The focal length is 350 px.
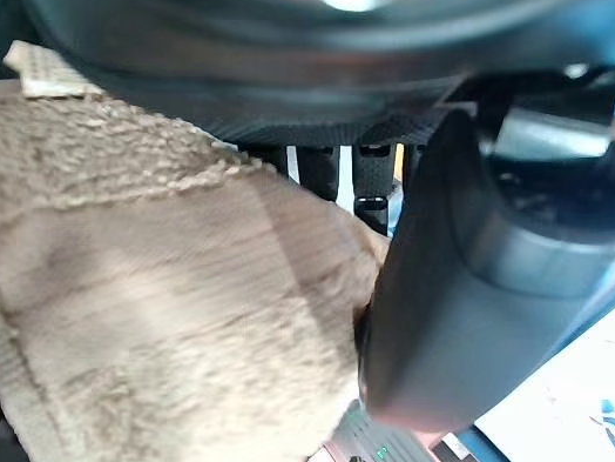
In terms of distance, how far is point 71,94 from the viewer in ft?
0.283

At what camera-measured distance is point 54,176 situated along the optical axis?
8.4 cm

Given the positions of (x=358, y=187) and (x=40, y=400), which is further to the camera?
(x=358, y=187)

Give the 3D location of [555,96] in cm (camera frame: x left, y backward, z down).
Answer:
(-3.2, -4.5, -1.7)

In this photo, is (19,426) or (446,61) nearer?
(446,61)

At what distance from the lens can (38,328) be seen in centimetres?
7.7

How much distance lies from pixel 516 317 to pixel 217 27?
2.31 inches

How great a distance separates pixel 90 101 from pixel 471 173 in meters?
0.083

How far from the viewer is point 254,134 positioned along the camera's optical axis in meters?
0.075

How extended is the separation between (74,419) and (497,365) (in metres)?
0.087

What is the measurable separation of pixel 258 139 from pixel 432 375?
0.191 ft

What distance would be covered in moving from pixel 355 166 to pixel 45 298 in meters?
0.095

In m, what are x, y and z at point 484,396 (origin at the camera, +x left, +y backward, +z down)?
(-0.034, -0.066, 0.032)

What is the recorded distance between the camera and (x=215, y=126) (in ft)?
0.248

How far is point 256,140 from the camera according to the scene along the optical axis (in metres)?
0.076

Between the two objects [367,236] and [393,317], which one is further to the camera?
[367,236]

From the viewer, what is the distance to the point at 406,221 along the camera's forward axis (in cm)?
6.3

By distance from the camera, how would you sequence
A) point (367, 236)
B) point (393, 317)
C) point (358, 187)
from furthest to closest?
point (358, 187)
point (367, 236)
point (393, 317)

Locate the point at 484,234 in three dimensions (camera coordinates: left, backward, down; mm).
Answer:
(-24, -46, 0)

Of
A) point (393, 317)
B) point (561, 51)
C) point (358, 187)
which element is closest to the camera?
point (561, 51)

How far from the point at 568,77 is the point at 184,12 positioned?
51 millimetres

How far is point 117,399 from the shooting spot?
7.8 centimetres

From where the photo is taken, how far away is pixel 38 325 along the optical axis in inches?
3.03
